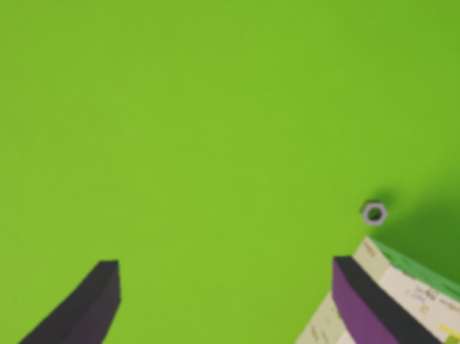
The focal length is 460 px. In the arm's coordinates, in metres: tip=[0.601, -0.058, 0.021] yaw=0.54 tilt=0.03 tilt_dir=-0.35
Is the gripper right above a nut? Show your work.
Nut: pixel (368, 208)
Where the gripper would land: (220, 174)
Gap right in the picture ≈ 0.082 m
Gap up in the picture ≈ -0.019 m
Picture right, in the arm's axes = (cos(yaw), sin(yaw)) = (cos(0.54), sin(0.54)) = (0.858, 0.514)
Picture up, in the arm's axes = (-sin(yaw), cos(yaw)) = (-0.514, 0.858)
Move = gap right · picture right + gap up · picture up = 0.082 · (0.858, 0.514) + (-0.019) · (-0.514, 0.858) = (0.080, 0.026) m
New position = tip + move = (0.601, -0.058) + (0.080, 0.026) = (0.681, -0.032) m
Distance to move = √(0.080² + 0.026²) = 0.084 m
Lined up (within 0.02 m)? 0.084 ≥ 0.02, so no
